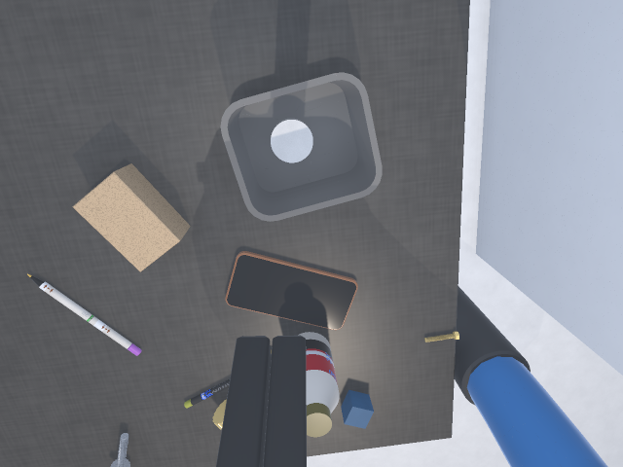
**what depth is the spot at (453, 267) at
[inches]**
Estimated at 18.0 inches.

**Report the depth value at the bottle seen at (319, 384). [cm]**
I'd say 39.5 centimetres.

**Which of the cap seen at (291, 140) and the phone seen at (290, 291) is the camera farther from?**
The phone is more distant.

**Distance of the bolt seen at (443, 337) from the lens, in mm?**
The depth is 483 millimetres.

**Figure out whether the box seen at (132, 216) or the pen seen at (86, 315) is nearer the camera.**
Going with the box.

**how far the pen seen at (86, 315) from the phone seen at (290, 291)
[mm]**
Close to 230 millimetres.

